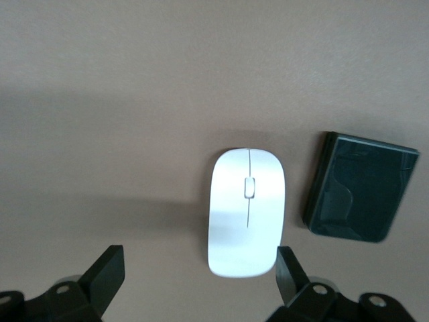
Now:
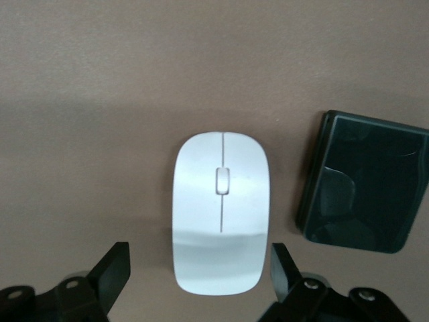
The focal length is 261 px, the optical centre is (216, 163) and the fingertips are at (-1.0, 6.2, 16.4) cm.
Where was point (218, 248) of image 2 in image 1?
[243, 239]
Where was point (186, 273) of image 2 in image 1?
[217, 258]
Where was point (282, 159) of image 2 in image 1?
[293, 169]
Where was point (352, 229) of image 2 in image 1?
[347, 225]
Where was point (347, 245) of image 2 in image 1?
[343, 237]
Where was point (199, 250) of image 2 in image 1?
[228, 241]
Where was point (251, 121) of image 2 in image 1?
[270, 138]
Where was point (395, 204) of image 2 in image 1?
[381, 206]
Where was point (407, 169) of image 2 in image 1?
[392, 179]
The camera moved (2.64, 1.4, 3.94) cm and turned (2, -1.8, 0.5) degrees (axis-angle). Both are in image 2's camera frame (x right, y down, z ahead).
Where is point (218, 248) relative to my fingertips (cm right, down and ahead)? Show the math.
Same point in image 1: (243, 239)
Lens distortion: small
Without the rotation = (243, 239) rotated by (-2, 1.8, -0.5) degrees = (252, 249)
Disparity in x = 252 - 218 = 34 px
Pixels from centre = 252 - 216 = 36 px
Depth = (focal length * move right - pixels from centre * move ahead) / disparity = (261 * 2.64 - 36 * 3.94) / 34 = (689.04 - 141.84) / 34 = 547.2 / 34 = 16.1 cm
Right of the camera = (x - centre x) * depth / focal length = (218 - 216) * 16.1 / 261 = 0.1 cm
Down from the camera = (y - centre y) * depth / focal length = (248 - 163) * 16.1 / 261 = 5.2 cm
Offset = (right, down, depth) - fingertips = (0.1, 5.2, 16.1) - (-1.0, 6.2, 16.4) = (1.1, -1.0, -0.3) cm
Between the fingers? maybe
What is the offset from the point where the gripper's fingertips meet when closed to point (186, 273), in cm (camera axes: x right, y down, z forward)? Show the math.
Same point in image 1: (217, 258)
Lens distortion: small
Without the rotation = (217, 258) rotated by (-2, 1.8, -0.5) degrees = (226, 268)
Disparity in x = 226 - 186 = 40 px
Pixels from centre = 226 - 216 = 10 px
Depth = (focal length * move right - pixels from centre * move ahead) / disparity = (261 * 2.64 - 10 * 3.94) / 40 = (689.04 - 39.4) / 40 = 649.64 / 40 = 16.2 cm
Right of the camera = (x - centre x) * depth / focal length = (186 - 216) * 16.2 / 261 = -1.9 cm
Down from the camera = (y - centre y) * depth / focal length = (273 - 163) * 16.2 / 261 = 6.8 cm
Offset = (right, down, depth) - fingertips = (-1.9, 6.8, 16.2) - (-1.0, 6.2, 16.4) = (-0.9, 0.6, -0.2) cm
Between the fingers? yes
